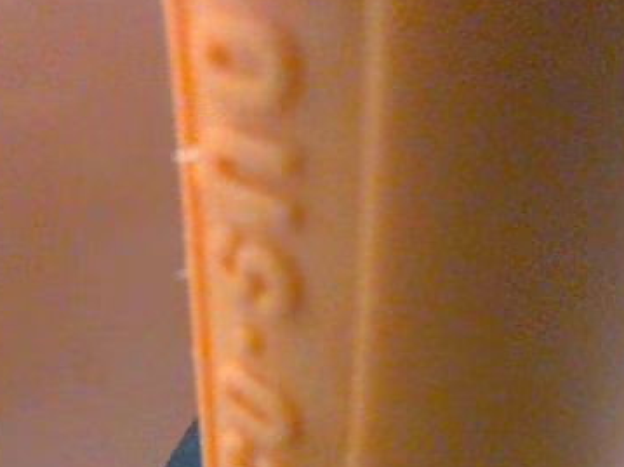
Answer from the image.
lens-to-spot at pixel (242, 363) distance: 6.4 centimetres
depth reading for the spot at pixel (405, 457): 5.9 centimetres
the spot at pixel (249, 207) depth: 5.8 centimetres
